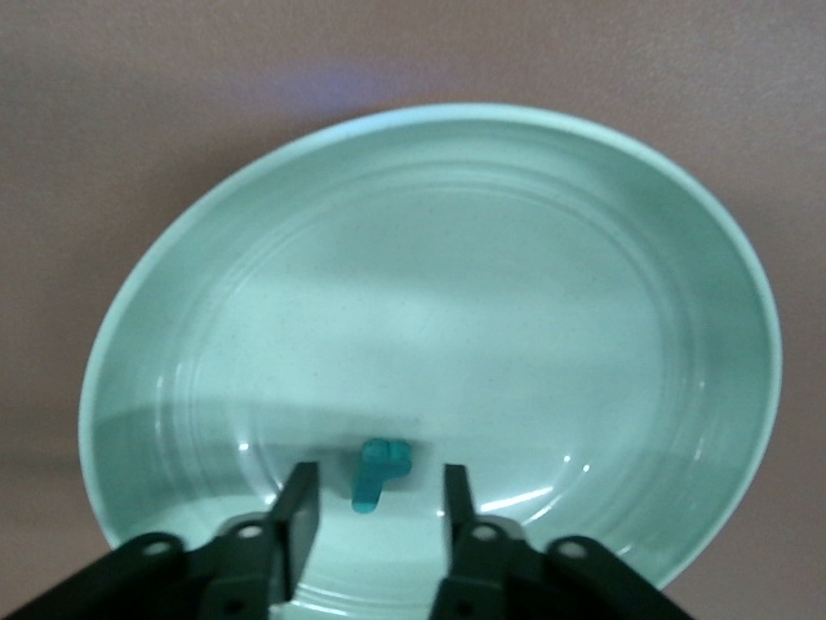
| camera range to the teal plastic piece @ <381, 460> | 6.3 in. |
